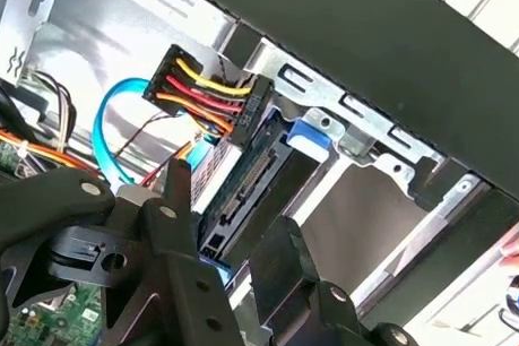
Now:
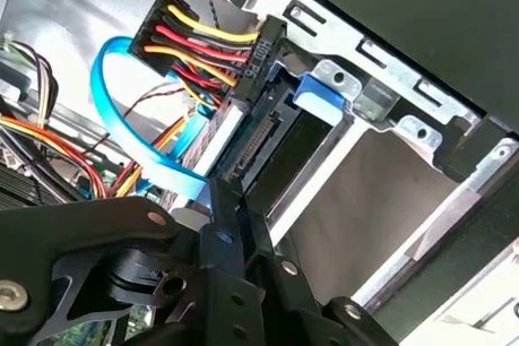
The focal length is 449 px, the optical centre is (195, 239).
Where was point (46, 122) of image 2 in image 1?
[66, 145]
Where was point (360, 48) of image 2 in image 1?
[342, 101]
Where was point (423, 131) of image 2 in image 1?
[398, 167]
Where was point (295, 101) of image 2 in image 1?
[288, 141]
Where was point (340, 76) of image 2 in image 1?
[327, 121]
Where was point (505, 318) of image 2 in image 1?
[491, 322]
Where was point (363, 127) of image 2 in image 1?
[347, 162]
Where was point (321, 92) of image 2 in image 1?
[310, 134]
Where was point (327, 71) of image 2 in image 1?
[315, 117]
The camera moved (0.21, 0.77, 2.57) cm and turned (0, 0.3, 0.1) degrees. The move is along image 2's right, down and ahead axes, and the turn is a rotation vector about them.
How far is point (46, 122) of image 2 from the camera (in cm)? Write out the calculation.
Same point in image 1: (66, 145)
Lens distortion: small
Without the rotation = (66, 145) rotated by (0, -0.3, -0.1) degrees = (63, 145)
Parallax in y = 145 − 122 = 23 px
Pixels from centre = 145 − 239 = -94 px
Depth = (focal length × move down − pixels from centre × move ahead) / parallax = (449 × 0.77 − (-94) × 2.57) / 23 = (345.73 − (-241.58)) / 23 = 587.31 / 23 = 25.5 cm
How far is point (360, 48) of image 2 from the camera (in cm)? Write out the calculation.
Same point in image 1: (342, 101)
Lens distortion: small
Without the rotation = (342, 101) rotated by (0, -0.3, -0.1) degrees = (339, 101)
Parallax in y = 101 − 48 = 53 px
Pixels from centre = 101 − 239 = -138 px
Depth = (focal length × move down − pixels from centre × move ahead) / parallax = (449 × 0.77 − (-138) × 2.57) / 53 = (345.73 − (-354.66)) / 53 = 700.39 / 53 = 13.2 cm
